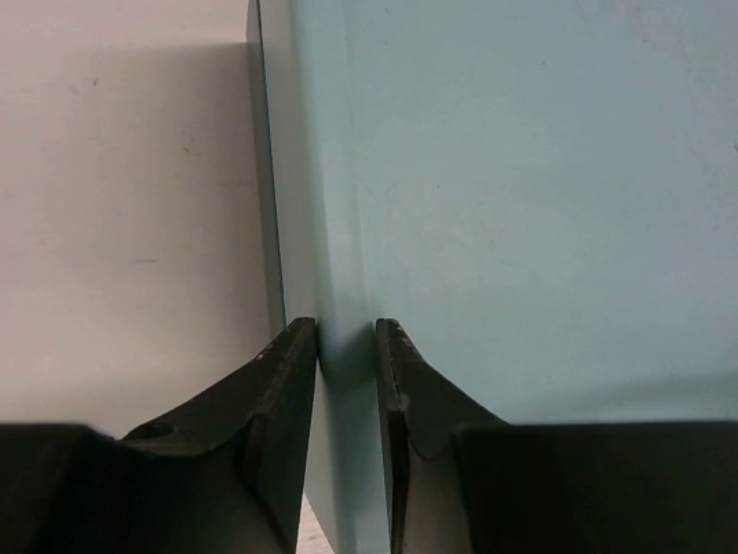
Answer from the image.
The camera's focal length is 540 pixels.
Prompt: Measure the straight-line distance from point <609, 186> to point <599, 68>. [m] Tell me briefly.
Response: Point <599, 68> lies at a distance from point <609, 186> of about 0.041 m.

Prompt: In this image, which is closer: point <79, 390> or point <500, 222>? Tell me briefly.
Response: Between point <79, 390> and point <500, 222>, the one closer to the camera is point <500, 222>.

Prompt: At what distance from the camera does point <220, 223> appear (m)? Tell me briefly.
Response: The distance between the lens and point <220, 223> is 0.301 m.

